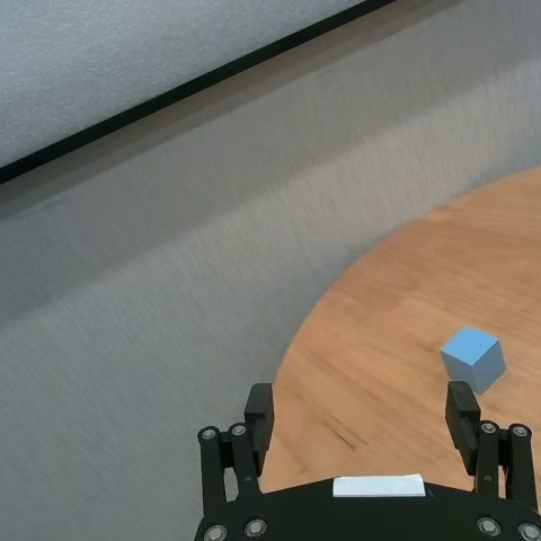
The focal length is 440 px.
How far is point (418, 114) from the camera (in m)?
0.514
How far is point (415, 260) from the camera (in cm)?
48.3
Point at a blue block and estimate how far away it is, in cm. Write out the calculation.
Location: (473, 357)
Edges: (452, 337), (495, 380)
Size in the image = √((495 − 452)² + (380 − 337)²) = 61 px
True size ≈ 4.2 cm
Depth = focal length × true size ÷ size in the image = 440 × 4.2 ÷ 61 = 30.3 cm
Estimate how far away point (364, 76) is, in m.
0.475
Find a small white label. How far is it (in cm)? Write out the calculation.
Location: (378, 485)
Edges: (334, 485), (423, 485)
Size in the image = 423 − 334 = 89 px
True size ≈ 2.1 cm
Depth = focal length × true size ÷ size in the image = 440 × 2.1 ÷ 89 = 10.4 cm
